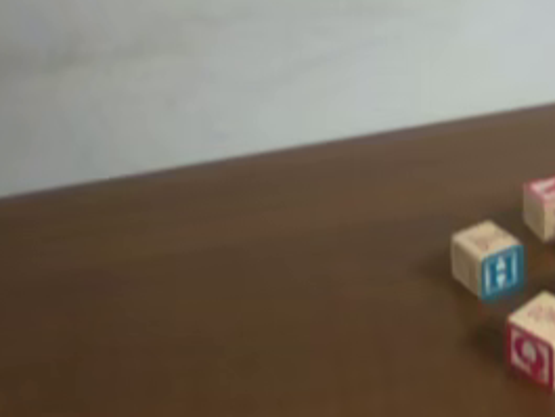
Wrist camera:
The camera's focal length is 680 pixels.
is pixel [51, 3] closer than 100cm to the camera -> Yep.
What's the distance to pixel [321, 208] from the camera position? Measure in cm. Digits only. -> 54.1
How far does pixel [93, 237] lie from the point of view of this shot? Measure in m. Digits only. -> 0.563
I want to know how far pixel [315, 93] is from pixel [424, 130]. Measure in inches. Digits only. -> 4.3
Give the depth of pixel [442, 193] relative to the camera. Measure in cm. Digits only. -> 52.8
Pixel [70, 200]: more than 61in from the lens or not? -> Nope.
